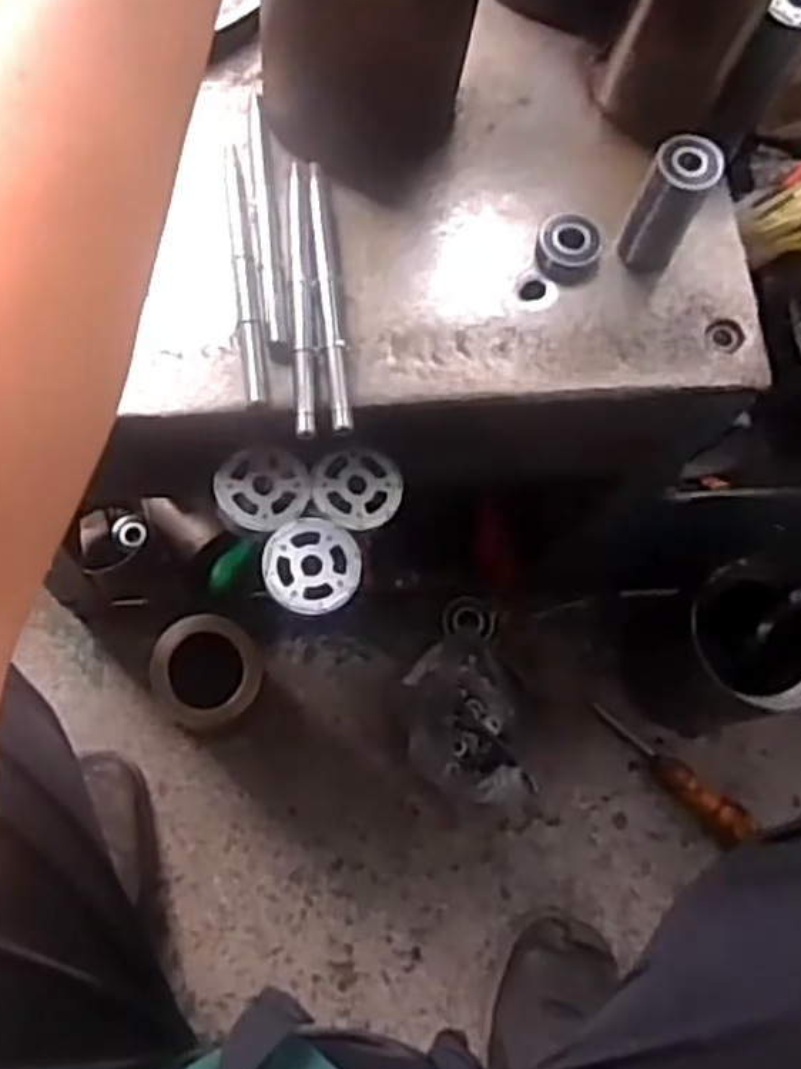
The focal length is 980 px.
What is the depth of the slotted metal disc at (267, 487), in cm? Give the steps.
Opposite edges: (211, 490), (311, 490)
Physical size ~ 5.5 cm
Size in pixels = 311 - 211 = 100 px
Distance = focal length * physical size / size in pixels = 980 * 5.5 / 100 = 53.9 cm
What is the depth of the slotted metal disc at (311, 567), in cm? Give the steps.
Opposite edges: (260, 563), (363, 563)
Physical size ~ 5.6 cm
Size in pixels = 363 - 260 = 103 px
Distance = focal length * physical size / size in pixels = 980 * 5.6 / 103 = 53.3 cm
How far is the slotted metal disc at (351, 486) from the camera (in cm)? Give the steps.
Opposite edges: (311, 490), (404, 490)
Physical size ~ 5.2 cm
Size in pixels = 404 - 311 = 93 px
Distance = focal length * physical size / size in pixels = 980 * 5.2 / 93 = 54.8 cm
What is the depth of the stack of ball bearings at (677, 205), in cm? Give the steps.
Opposite edges: (710, 139), (627, 271)
Physical size ~ 8.1 cm
Size in pixels = sqrt((710 - 627)**2 + (271 - 139)**2) = 156 px
Distance = focal length * physical size / size in pixels = 980 * 8.1 / 156 = 50.9 cm
